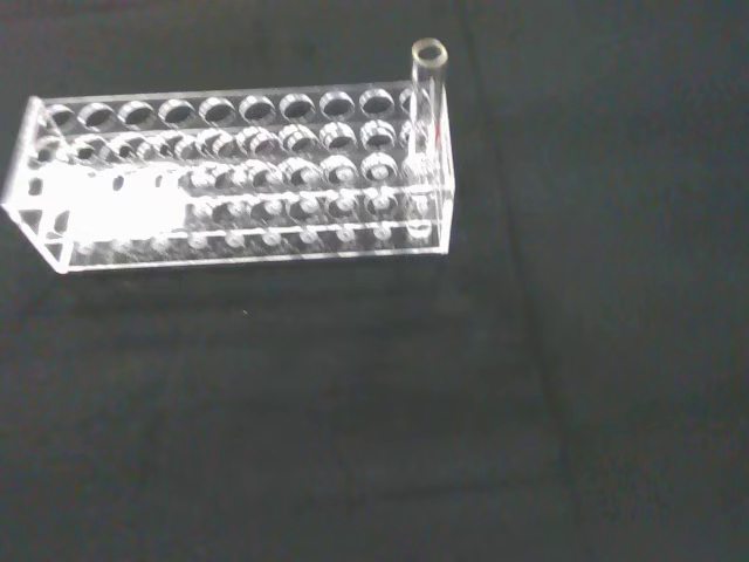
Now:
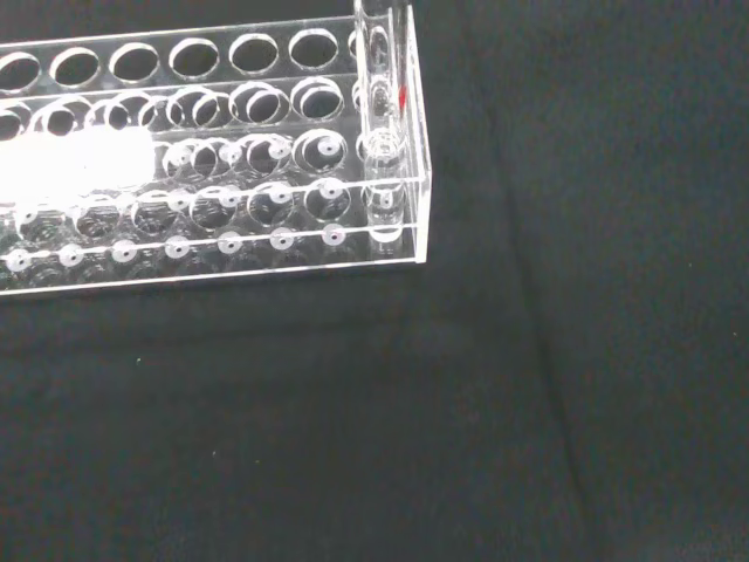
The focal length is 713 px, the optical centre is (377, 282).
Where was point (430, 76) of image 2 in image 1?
[453, 126]
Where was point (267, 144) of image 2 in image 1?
[339, 168]
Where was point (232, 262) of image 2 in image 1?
[309, 249]
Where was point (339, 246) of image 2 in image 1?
[385, 240]
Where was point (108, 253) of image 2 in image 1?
[223, 238]
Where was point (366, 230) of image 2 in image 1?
[406, 226]
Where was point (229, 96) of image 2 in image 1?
[309, 135]
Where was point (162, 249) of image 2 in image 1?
[261, 238]
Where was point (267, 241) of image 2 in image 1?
[335, 233]
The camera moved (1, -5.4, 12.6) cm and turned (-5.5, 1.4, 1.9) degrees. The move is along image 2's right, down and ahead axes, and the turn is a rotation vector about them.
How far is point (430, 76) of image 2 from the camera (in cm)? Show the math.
In image 1: (453, 126)
Lens distortion: small
Without the rotation = (453, 126) rotated by (5.5, -1.4, -1.9) degrees = (431, 51)
Shift in y = 51 − 76 = -25 px
Pixels from centre = 51 − 282 = -231 px
Depth = (focal length × move down − pixels from centre × move ahead) ÷ shift = (713 × (-5.4) − (-231) × 12.6) ÷ (-25) = (-3850.2 − (-2910.6)) ÷ (-25) = -939.6 ÷ (-25) = 37.6 cm
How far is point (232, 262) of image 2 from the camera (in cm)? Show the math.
In image 1: (309, 249)
Lens distortion: small
Without the rotation = (309, 249) rotated by (5.5, -1.4, -1.9) degrees = (288, 182)
Shift in y = 182 − 262 = -80 px
Pixels from centre = 182 − 282 = -100 px
Depth = (focal length × move down − pixels from centre × move ahead) ÷ shift = (713 × (-5.4) − (-100) × 12.6) ÷ (-80) = (-3850.2 − (-1260)) ÷ (-80) = -2590.2 ÷ (-80) = 32.4 cm
